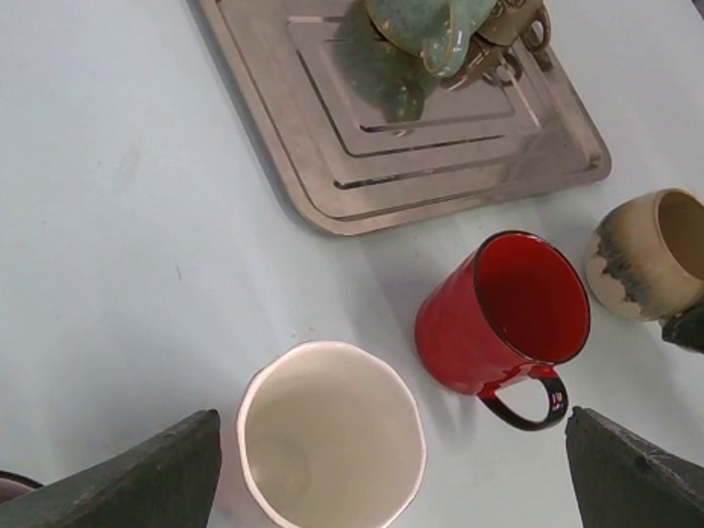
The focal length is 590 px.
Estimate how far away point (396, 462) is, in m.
0.268
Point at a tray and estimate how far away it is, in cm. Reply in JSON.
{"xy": [377, 144], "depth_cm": 45.5}
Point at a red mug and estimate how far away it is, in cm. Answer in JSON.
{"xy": [492, 337], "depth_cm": 34.0}
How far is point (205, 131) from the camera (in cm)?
39.2
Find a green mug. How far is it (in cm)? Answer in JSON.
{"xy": [431, 22], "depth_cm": 46.9}
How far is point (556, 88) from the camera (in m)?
0.583
